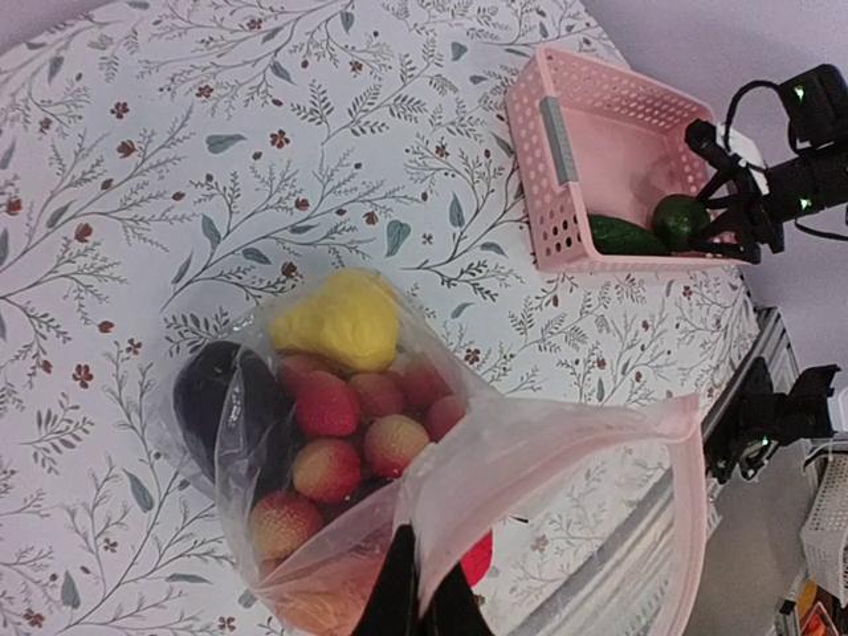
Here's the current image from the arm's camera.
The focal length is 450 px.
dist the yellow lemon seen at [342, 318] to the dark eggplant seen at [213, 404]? roughly 100 mm
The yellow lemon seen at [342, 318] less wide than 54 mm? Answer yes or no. no
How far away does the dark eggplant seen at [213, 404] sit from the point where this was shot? roughly 261 mm
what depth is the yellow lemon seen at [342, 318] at roughly 262 mm
